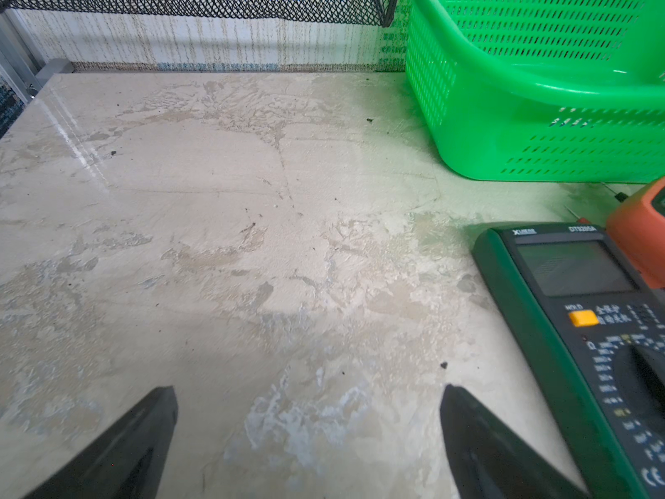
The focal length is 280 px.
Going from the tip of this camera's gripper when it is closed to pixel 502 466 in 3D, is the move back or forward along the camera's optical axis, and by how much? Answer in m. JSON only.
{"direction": "back", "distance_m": 0.024}

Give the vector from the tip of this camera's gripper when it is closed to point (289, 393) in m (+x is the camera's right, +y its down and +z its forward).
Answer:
(-0.016, 0.024, 0.054)

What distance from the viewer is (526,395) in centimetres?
16.5

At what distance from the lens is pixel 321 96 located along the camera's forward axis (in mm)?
307

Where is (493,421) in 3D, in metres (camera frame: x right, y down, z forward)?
(0.042, 0.042, 0.079)

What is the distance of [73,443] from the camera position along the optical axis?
12.6 cm

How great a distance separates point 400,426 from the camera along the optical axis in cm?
14.9

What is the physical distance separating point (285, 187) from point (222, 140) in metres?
0.082

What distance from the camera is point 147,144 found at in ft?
0.786

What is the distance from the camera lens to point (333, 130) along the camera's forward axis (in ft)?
0.904

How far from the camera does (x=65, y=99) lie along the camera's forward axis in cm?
26.4

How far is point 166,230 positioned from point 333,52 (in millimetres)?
300

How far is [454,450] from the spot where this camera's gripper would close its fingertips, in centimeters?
4.8

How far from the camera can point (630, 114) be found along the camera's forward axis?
19.4 cm

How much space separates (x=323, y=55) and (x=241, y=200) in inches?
9.78

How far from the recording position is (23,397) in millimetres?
132

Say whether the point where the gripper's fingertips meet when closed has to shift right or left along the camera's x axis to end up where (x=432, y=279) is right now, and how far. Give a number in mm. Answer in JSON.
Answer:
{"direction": "right", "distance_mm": 75}

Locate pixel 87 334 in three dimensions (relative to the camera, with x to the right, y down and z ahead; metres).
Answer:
(-0.142, 0.046, 0.151)

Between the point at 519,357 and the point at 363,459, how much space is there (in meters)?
0.108

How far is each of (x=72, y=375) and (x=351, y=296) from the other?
161 mm

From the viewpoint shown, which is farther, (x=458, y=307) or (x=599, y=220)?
(x=599, y=220)

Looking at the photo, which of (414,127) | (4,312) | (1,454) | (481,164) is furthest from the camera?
(414,127)

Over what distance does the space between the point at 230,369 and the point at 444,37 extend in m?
0.232

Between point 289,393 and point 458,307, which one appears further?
point 458,307

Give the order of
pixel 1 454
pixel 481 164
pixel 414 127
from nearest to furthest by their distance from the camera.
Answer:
pixel 1 454, pixel 481 164, pixel 414 127

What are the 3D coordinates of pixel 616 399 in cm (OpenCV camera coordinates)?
(13.2, 6.5, 14.5)
